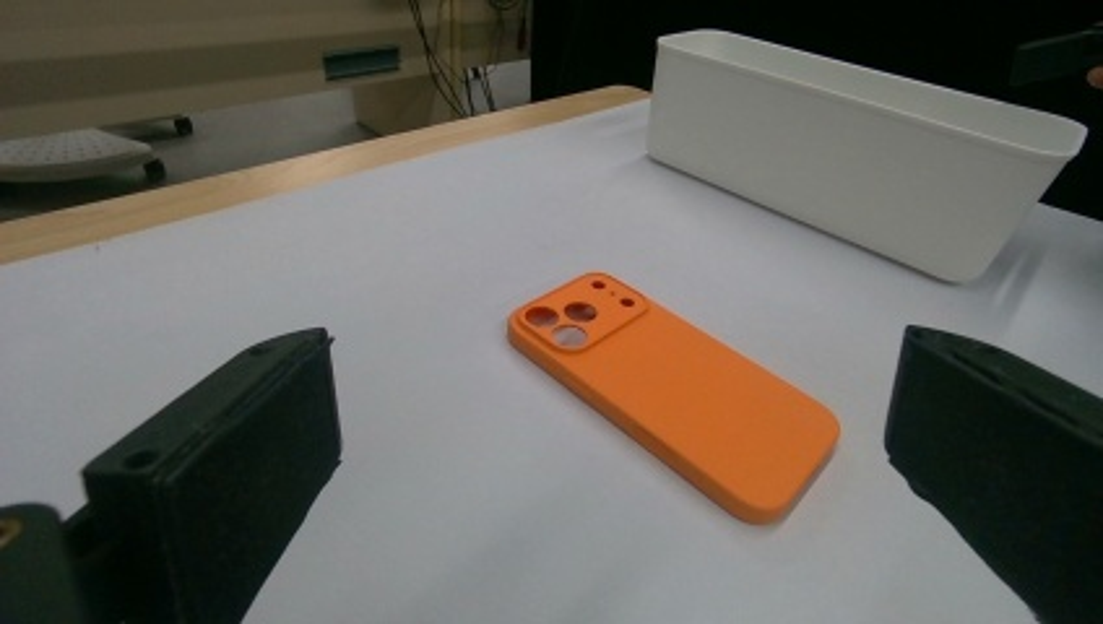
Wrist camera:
[request] Check the length of the case located at (669, 391). Use a full sentence.
[reply] In the real world, the longest dimension of the case located at (669, 391) is about 5.8 inches.
[request] At what distance from the camera does the case located at (669, 391) appear? Use a full sentence.
[reply] The camera is separated from the case located at (669, 391) by 10.0 inches.
